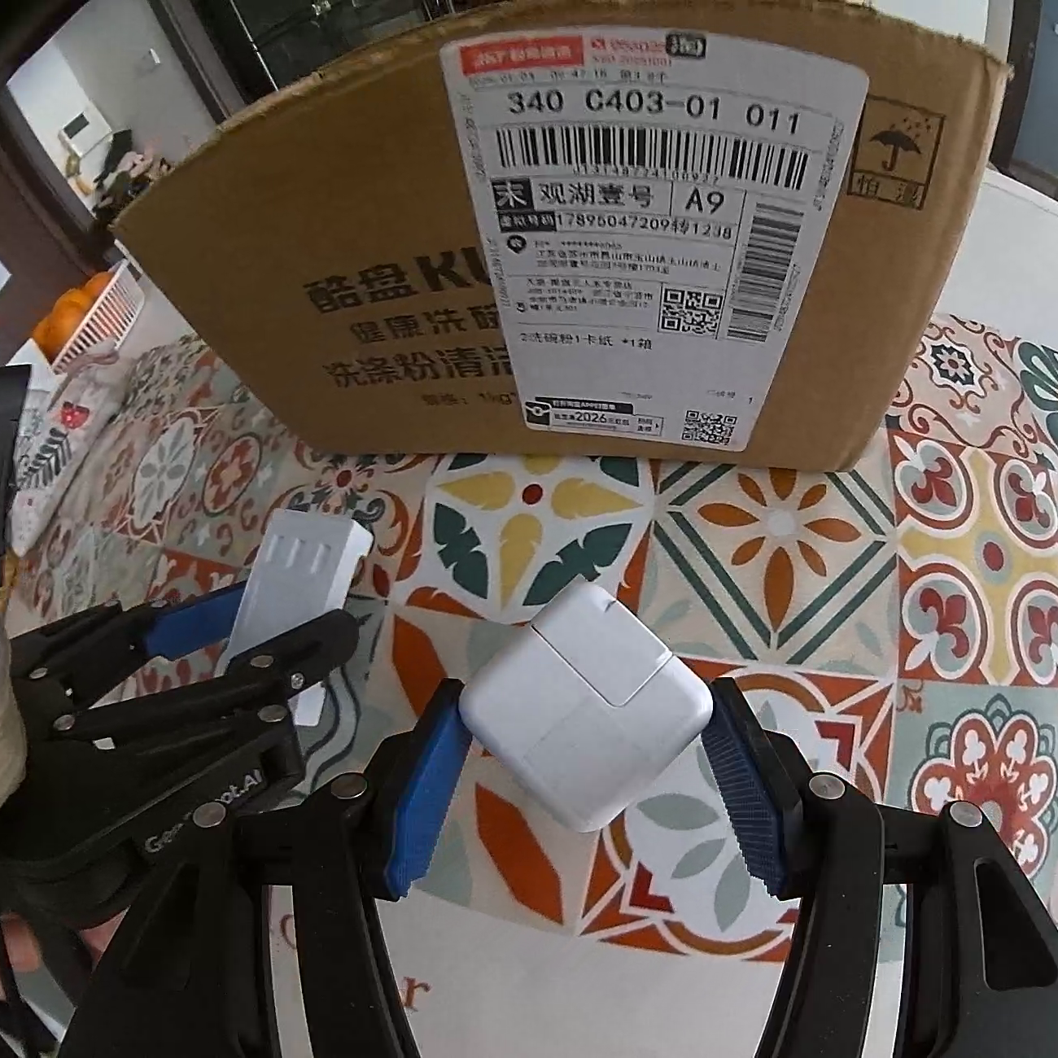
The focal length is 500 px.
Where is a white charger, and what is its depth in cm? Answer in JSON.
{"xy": [585, 706], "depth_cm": 10.2}
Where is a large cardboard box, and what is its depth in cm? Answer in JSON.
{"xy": [318, 240], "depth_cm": 9.5}
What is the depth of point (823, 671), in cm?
14.9
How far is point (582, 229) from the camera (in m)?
0.09
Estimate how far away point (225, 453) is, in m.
0.24
